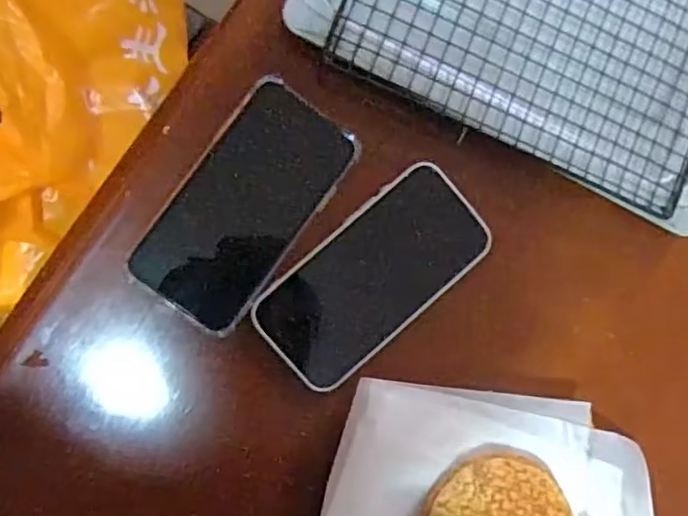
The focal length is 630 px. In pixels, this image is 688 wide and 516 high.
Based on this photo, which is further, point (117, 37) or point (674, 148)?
point (117, 37)

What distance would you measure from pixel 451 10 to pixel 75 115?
0.258 metres

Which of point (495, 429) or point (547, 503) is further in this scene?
point (495, 429)

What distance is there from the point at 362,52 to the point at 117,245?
193 millimetres

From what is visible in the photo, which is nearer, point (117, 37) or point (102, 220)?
point (102, 220)

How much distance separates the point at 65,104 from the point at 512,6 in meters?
0.299

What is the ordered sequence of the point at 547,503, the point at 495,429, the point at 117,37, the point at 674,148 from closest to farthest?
1. the point at 547,503
2. the point at 495,429
3. the point at 674,148
4. the point at 117,37

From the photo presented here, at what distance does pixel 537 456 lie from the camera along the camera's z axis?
1.240ft

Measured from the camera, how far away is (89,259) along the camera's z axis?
1.281 ft

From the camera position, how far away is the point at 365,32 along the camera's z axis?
391 mm

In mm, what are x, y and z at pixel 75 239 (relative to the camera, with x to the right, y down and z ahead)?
(-168, -12, 396)

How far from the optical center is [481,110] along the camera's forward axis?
1.305 feet

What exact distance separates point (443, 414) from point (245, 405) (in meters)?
0.123

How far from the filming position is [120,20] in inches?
20.12

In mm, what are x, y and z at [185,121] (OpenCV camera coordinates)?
(-100, -86, 399)

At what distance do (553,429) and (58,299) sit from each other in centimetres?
31.0

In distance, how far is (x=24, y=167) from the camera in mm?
375

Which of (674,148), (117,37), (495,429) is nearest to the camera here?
(495,429)

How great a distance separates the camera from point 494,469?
0.351 metres

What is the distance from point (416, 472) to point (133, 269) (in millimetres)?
207

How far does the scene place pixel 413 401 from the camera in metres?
0.370

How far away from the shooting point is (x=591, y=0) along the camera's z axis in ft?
1.341

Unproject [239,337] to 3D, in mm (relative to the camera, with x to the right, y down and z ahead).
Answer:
(-65, 50, 395)
